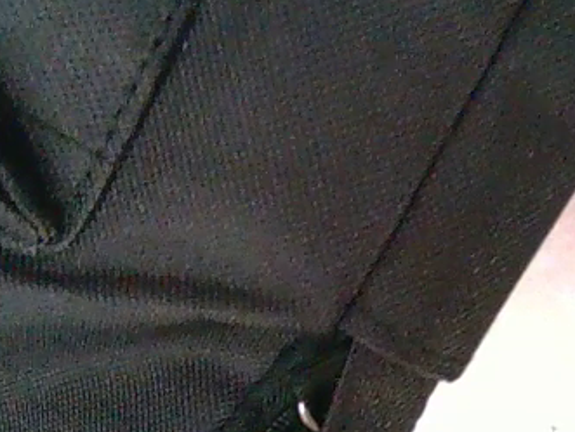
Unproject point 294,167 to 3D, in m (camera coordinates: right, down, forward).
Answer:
(0.001, -0.007, 0.101)

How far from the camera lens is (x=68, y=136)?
0.10 meters

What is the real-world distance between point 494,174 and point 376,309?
0.03 m

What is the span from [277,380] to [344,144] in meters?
0.04

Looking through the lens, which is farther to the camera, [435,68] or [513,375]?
[513,375]

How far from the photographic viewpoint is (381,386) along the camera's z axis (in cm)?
10.8

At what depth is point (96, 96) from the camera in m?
0.10

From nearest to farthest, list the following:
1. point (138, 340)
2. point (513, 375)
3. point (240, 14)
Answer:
1. point (240, 14)
2. point (138, 340)
3. point (513, 375)

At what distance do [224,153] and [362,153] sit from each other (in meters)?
0.02

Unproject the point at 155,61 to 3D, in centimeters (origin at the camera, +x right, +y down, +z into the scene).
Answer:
(-1.7, -2.0, 9.5)

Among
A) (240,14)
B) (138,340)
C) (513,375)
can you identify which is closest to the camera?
(240,14)

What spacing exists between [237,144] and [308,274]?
22mm

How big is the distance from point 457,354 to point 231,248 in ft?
0.13

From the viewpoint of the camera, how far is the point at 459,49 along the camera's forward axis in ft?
0.32

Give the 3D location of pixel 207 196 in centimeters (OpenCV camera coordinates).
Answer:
(-1.1, -0.3, 10.2)

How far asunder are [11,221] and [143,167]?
19 millimetres

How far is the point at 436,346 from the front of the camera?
0.11m

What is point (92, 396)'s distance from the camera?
0.395 feet

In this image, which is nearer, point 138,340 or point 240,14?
point 240,14

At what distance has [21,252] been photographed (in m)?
0.11

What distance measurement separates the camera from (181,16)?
3.71 inches

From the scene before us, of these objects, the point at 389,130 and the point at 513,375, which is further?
the point at 513,375

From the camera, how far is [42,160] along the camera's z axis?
0.329ft
